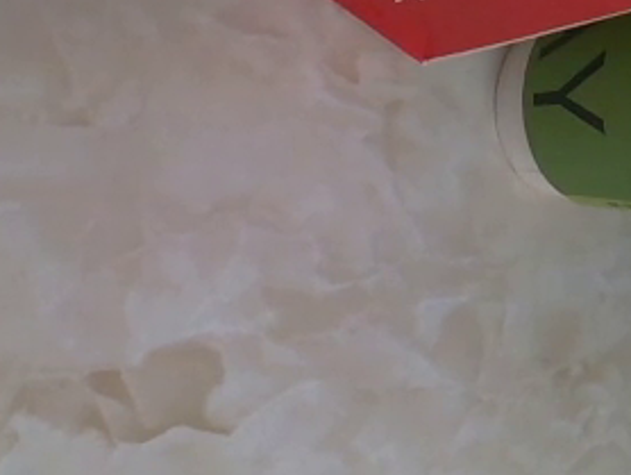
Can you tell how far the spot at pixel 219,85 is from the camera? Approximately 9.8 in.
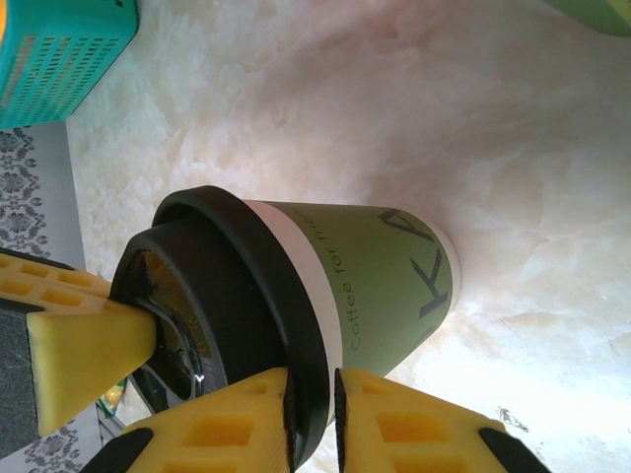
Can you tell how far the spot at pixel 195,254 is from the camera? Approximately 3.8 in.
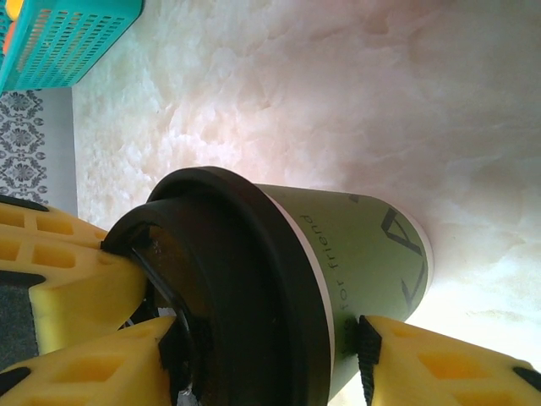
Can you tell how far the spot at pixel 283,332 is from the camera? Approximately 3.0 in.
